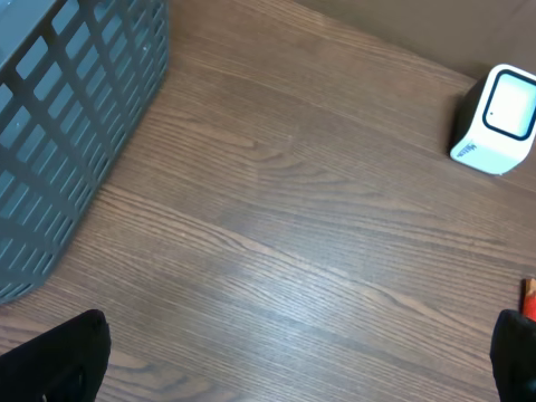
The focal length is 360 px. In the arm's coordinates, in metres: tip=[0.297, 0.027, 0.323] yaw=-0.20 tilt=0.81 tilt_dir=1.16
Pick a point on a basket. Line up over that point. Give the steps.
Basket: pixel (51, 65)
Going straight down, the gripper lands at: (230, 327)
Gap right in the picture ~ -0.135 m
Gap up in the picture ~ 0.159 m
Picture right, in the arm's axes = (cos(yaw), sin(yaw)) = (cos(-0.20), sin(-0.20)) = (0.980, -0.199)
Picture up, in the arm's axes = (-sin(yaw), cos(yaw)) = (0.199, 0.980)
Move = gap right * picture right + gap up * picture up = -0.135 * (0.980, -0.199) + 0.159 * (0.199, 0.980) = (-0.101, 0.183) m
Target = tip + move = (0.297, 0.027) + (-0.101, 0.183) = (0.196, 0.210) m
Distance to move = sqrt((-0.101)**2 + 0.183**2) = 0.209 m
Lined up before the move (within 0.02 m)? 0.209 >= 0.02, so no
